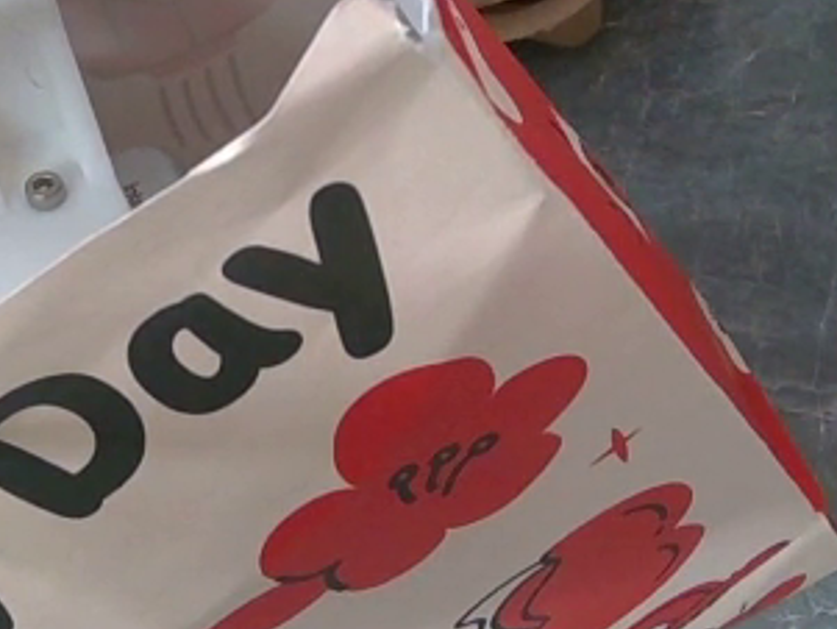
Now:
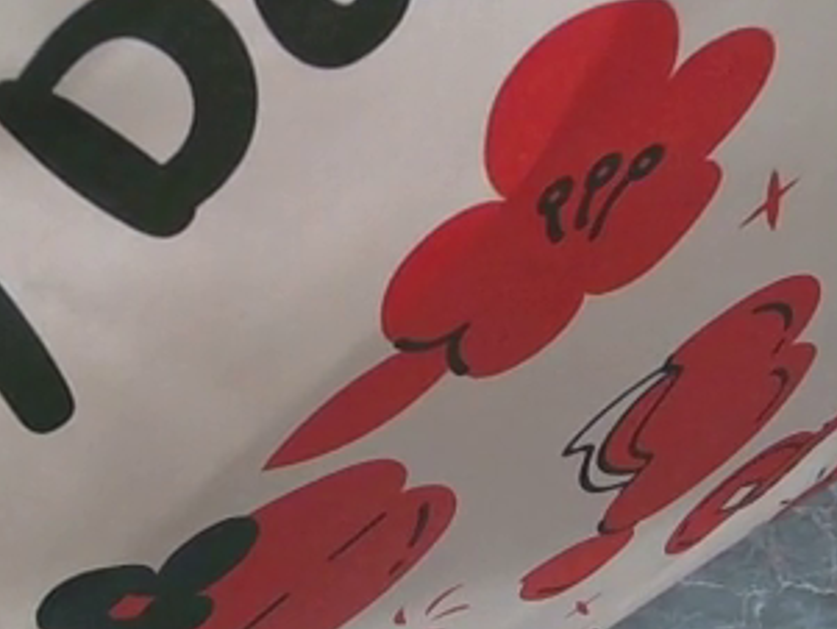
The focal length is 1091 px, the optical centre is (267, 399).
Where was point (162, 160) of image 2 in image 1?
moved
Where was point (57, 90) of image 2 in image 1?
moved
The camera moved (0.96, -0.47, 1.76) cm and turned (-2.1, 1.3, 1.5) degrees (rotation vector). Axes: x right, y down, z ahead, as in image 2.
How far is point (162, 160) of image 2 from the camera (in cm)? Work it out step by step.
In image 1: it moved, so can't triangulate
Estimated depth ~ 8.3 cm
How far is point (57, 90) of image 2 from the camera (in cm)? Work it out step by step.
In image 1: it moved, so can't triangulate
Estimated depth ~ 7.7 cm
